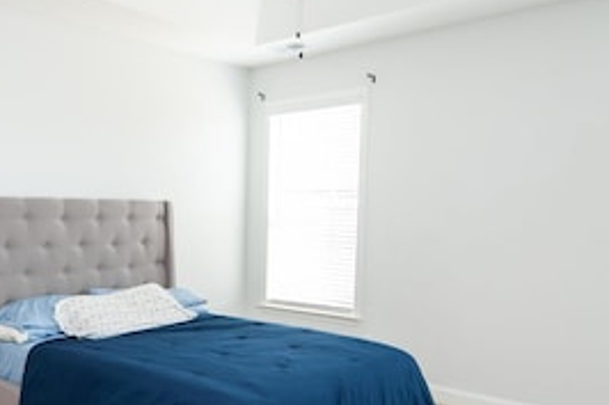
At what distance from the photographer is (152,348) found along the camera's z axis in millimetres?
3058

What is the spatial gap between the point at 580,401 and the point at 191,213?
2955 mm

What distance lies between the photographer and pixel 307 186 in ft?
17.5

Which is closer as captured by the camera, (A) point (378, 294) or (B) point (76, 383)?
(B) point (76, 383)

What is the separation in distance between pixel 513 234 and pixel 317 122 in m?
1.73

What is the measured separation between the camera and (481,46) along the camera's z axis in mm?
4571

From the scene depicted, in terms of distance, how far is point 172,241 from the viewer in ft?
15.6

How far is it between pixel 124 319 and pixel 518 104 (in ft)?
9.24

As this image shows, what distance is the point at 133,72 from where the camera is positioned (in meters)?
4.61

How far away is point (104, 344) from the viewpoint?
3.12 meters

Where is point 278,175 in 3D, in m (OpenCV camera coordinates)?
(-0.27, -0.22, 5.51)

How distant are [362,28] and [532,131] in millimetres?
1256

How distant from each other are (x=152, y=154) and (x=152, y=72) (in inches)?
24.4

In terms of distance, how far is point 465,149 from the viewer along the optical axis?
4.62 metres

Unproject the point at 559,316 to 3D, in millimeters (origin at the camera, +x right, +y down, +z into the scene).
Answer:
(1496, 735, 4251)

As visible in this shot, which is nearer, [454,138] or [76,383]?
[76,383]

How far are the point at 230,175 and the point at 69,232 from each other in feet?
6.06

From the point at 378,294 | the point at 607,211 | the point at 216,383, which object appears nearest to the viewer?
the point at 216,383

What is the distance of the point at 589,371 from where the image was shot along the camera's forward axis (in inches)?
163

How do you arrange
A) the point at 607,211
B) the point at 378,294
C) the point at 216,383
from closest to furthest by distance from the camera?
the point at 216,383, the point at 607,211, the point at 378,294

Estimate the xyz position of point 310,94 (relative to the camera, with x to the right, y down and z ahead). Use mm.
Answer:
(-14, -837, 5276)

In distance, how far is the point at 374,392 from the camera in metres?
3.00

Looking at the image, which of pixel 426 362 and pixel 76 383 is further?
pixel 426 362
